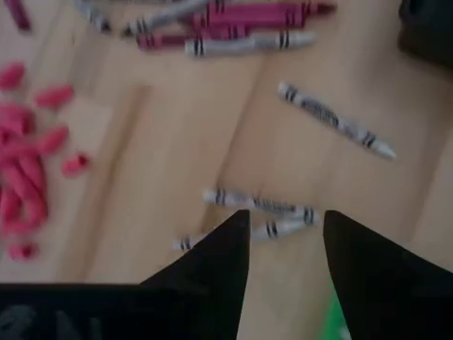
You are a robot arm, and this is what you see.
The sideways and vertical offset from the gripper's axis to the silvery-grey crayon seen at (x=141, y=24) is 10 cm left and 8 cm up.
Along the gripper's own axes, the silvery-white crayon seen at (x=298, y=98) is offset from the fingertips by 2 cm right, 3 cm up and 12 cm forward.
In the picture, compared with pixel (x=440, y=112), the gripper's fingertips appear lower.
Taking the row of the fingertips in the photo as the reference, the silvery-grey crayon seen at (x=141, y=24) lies above it.
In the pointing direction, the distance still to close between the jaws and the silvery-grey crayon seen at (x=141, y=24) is 15 cm.
